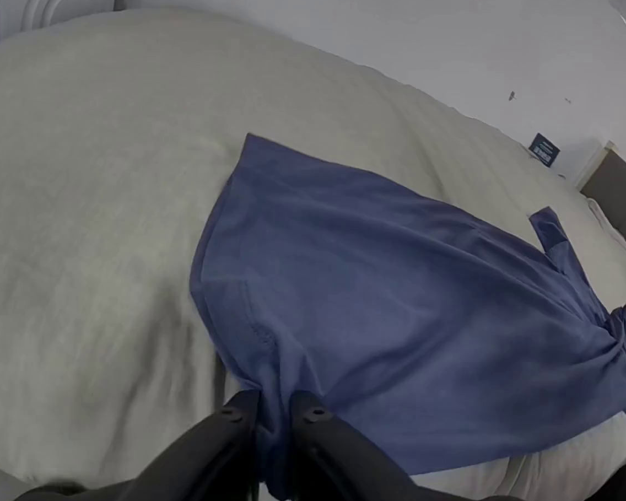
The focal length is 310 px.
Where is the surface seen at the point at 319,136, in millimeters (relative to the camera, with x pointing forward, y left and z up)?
(356, -9, 135)

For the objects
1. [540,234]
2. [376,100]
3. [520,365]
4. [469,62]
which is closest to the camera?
[520,365]

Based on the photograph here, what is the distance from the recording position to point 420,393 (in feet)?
0.576

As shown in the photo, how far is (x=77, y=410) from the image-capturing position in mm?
104

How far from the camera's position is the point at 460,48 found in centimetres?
95.8

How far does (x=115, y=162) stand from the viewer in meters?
0.212

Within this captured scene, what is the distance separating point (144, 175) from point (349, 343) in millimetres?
192

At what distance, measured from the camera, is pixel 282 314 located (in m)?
0.172

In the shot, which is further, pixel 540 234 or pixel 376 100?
pixel 376 100

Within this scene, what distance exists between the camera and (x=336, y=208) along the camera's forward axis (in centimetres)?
24.7

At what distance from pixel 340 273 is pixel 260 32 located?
0.896 m

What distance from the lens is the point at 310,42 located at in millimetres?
999

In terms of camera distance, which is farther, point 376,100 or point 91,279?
point 376,100

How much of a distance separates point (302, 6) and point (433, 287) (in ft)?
3.710

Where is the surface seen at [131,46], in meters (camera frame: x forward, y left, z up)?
(0.403, 0.300, 0.360)

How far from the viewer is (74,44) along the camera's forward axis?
35.7 centimetres

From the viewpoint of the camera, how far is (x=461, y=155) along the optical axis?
0.550m

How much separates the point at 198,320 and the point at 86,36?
0.625m

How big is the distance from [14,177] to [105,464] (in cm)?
21.9

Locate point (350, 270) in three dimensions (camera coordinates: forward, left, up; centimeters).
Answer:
(21.8, -2.6, -1.4)

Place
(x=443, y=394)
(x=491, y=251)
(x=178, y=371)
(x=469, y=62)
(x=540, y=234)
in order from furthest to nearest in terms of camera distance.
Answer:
(x=469, y=62) > (x=540, y=234) > (x=491, y=251) > (x=443, y=394) > (x=178, y=371)

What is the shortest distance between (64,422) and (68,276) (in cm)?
8.3
